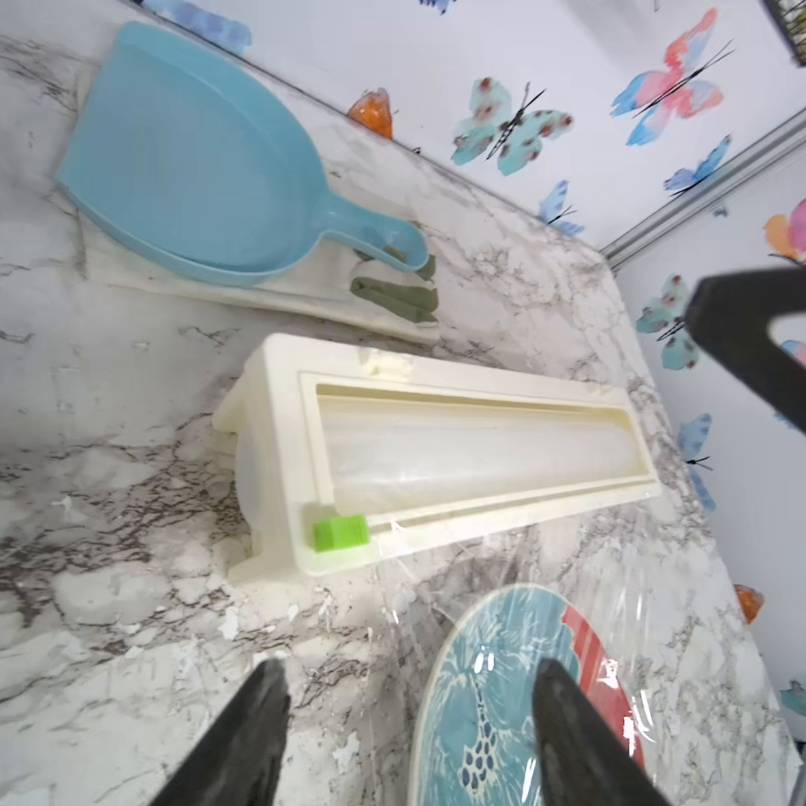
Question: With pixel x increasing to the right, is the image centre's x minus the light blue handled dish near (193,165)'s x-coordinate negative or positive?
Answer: positive

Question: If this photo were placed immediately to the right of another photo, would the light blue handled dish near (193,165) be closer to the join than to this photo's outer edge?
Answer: yes

